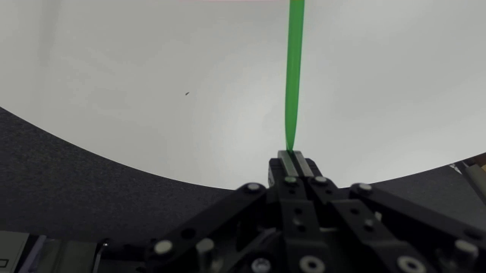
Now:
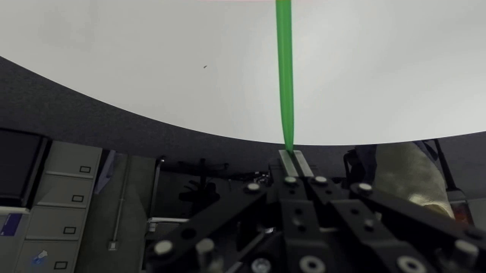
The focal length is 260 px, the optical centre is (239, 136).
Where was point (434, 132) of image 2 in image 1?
[396, 171]
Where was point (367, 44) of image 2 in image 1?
[340, 73]
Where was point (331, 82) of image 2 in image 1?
[308, 115]
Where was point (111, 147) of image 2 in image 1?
[42, 232]
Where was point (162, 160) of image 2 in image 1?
[105, 244]
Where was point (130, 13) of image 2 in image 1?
[123, 28]
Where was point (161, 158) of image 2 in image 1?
[104, 242]
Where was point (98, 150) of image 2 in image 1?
[24, 236]
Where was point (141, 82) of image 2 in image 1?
[115, 113]
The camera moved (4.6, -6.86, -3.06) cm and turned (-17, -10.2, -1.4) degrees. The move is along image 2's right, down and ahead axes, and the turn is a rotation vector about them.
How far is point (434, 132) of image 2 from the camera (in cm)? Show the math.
Same point in image 1: (396, 171)
Lens distortion: small
With the camera's turn undone = (396, 171) rotated by (17, 10.2, 1.4) degrees = (468, 98)
Shift in x = 468 - 434 = 34 px
Pixels from centre = 468 - 239 = 229 px
Depth = (focal length * move right - pixels from centre * move ahead) / shift = (260 * 4.6 - 229 * (-3.06)) / 34 = (1196 - (-700.74)) / 34 = 1896.74 / 34 = 55.8 cm
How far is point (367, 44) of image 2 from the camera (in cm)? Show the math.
Same point in image 1: (340, 73)
Lens distortion: small
With the camera's turn undone = (340, 73) rotated by (17, 10.2, 1.4) degrees = (420, -26)
Shift in y = -26 - 44 = -70 px
Pixels from centre = -26 - 136 = -162 px
Depth = (focal length * move down - pixels from centre * move ahead) / shift = (260 * (-6.86) - (-162) * (-3.06)) / (-70) = (-1783.6 - 495.72) / (-70) = -2279.32 / (-70) = 32.6 cm
